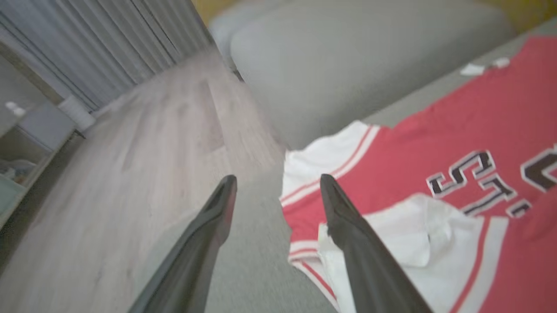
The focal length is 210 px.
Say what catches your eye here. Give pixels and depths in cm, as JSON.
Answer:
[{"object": "garment", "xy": [435, 144], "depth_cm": 23.0}]

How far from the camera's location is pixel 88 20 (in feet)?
8.03

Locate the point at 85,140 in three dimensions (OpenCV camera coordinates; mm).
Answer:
(-2066, -273, 2199)

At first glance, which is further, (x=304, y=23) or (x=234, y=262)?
(x=304, y=23)

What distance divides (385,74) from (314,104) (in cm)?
15.3

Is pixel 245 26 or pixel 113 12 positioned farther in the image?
pixel 113 12

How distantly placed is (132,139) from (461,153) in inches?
78.29

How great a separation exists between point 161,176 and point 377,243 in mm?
1266

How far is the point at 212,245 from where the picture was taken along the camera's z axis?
74 millimetres

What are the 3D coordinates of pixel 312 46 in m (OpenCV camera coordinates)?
(0.097, -0.335, 0.590)

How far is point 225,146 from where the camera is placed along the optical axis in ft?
3.65

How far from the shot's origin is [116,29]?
2.60 meters

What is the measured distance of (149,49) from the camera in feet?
9.32

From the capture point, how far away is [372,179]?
0.23m

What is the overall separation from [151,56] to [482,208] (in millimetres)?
3691

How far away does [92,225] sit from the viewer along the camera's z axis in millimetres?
1082

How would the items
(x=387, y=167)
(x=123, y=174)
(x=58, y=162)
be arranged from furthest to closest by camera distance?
(x=58, y=162) → (x=123, y=174) → (x=387, y=167)

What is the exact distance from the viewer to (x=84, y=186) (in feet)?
4.73
